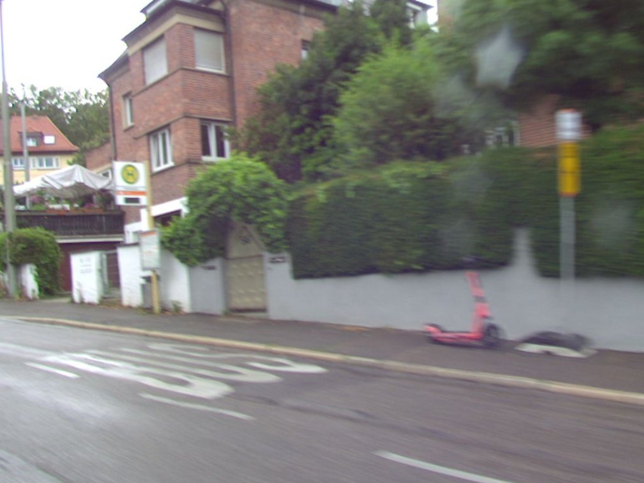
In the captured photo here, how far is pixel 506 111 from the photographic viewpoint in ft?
31.3

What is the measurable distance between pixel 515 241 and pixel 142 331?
22.8ft

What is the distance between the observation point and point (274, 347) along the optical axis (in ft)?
31.4

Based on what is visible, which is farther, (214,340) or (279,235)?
(279,235)

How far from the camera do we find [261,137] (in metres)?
20.4

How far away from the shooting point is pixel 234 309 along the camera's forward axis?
13.3 metres

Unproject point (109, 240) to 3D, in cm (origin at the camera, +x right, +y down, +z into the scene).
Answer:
(-890, -4, 2725)

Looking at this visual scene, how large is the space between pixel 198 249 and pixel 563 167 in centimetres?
781

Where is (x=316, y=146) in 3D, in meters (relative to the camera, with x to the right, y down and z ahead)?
(-0.13, -2.43, 17.02)

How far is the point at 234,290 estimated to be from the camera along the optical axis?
43.7 feet

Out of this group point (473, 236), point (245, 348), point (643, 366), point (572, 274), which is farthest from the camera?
point (245, 348)

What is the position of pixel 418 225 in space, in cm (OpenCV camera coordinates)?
(149, -24, 980)

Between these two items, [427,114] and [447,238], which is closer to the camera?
[447,238]

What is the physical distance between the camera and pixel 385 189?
10.3 meters

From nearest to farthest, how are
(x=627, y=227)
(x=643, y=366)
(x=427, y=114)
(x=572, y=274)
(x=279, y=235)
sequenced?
(x=643, y=366) → (x=627, y=227) → (x=572, y=274) → (x=427, y=114) → (x=279, y=235)

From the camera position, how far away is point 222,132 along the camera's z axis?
65.5 ft

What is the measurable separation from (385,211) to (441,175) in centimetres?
112

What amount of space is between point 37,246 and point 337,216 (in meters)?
13.3

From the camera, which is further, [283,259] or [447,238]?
[283,259]

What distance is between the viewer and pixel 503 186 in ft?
29.4

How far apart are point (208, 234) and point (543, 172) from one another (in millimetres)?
7073

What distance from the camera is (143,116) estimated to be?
22.0 metres

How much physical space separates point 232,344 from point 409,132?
194 inches
